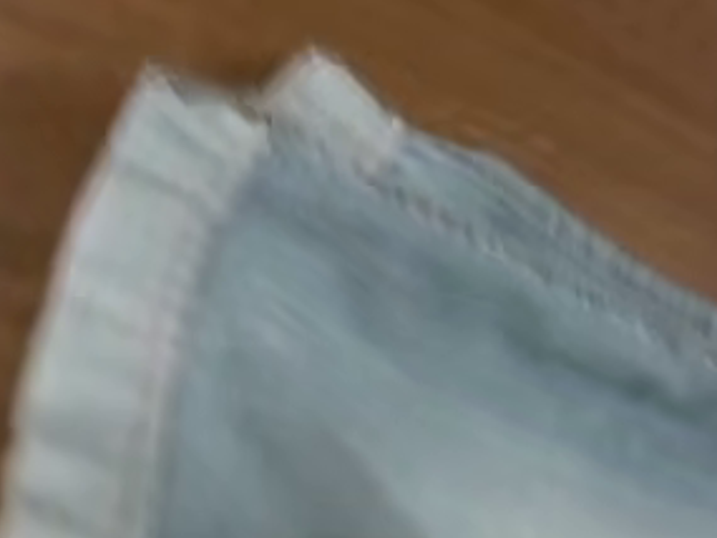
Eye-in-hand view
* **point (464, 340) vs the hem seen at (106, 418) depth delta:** 6.4 centimetres
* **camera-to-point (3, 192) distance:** 20.2 centimetres
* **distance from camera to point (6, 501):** 18.8 centimetres
